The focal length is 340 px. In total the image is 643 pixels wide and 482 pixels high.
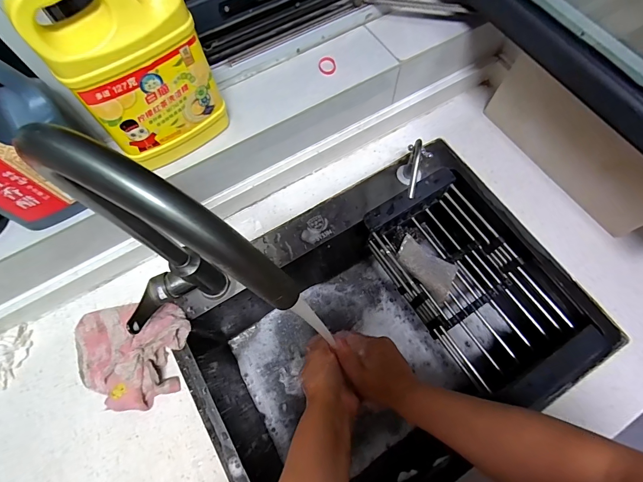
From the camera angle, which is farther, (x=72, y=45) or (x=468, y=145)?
(x=468, y=145)

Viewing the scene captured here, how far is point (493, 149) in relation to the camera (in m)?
0.65

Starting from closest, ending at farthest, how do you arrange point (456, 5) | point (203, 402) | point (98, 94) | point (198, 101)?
point (98, 94) < point (198, 101) < point (203, 402) < point (456, 5)

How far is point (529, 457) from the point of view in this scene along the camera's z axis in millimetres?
302

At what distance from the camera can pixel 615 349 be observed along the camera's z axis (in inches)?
20.68

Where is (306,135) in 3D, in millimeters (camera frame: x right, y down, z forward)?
(-25, -184, 598)

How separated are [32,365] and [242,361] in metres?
0.34

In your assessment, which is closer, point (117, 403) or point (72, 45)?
point (72, 45)

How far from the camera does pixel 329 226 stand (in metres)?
0.60

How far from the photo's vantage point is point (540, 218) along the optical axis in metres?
0.60

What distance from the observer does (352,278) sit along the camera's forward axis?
30.29 inches

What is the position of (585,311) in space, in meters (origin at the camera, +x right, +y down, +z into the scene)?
(0.425, 0.113, 0.553)

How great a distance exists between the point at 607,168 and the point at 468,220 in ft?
0.74

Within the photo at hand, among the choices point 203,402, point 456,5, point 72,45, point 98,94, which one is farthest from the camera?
point 456,5

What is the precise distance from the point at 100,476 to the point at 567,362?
0.68 metres

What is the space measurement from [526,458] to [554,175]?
524 mm

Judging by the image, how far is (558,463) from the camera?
288mm

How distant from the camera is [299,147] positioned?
1.990 feet

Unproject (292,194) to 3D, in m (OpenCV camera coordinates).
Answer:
(-0.052, -0.086, 0.626)

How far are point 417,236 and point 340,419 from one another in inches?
14.99

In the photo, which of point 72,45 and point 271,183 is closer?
point 72,45

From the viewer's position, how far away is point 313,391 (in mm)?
398

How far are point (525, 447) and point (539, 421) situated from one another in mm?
32
